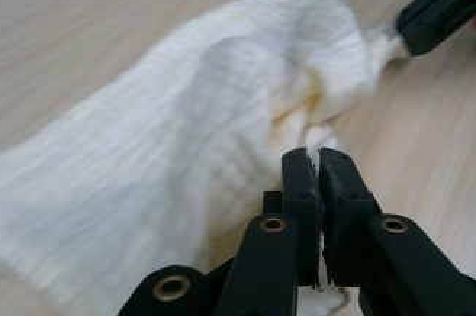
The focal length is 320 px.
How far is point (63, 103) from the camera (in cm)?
18.8
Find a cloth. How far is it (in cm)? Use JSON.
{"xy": [119, 196], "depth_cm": 15.7}
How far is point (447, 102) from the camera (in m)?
0.210
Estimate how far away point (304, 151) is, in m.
0.112
